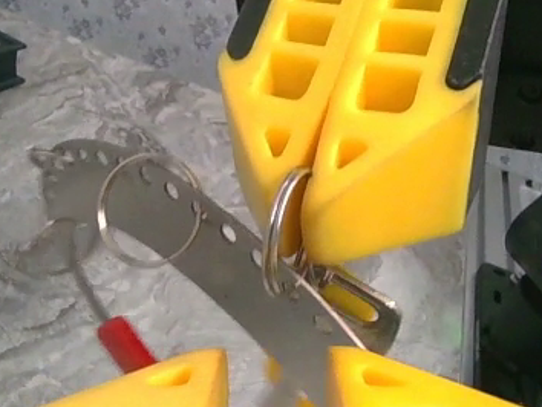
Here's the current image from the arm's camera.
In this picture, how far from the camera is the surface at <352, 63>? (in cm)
11.0 centimeters.
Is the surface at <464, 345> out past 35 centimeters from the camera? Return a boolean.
True
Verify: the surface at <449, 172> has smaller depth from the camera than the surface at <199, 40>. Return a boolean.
True
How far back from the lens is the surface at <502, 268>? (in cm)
52.2 centimeters.
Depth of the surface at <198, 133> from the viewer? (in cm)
61.8 centimeters.
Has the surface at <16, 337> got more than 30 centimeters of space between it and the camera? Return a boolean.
True
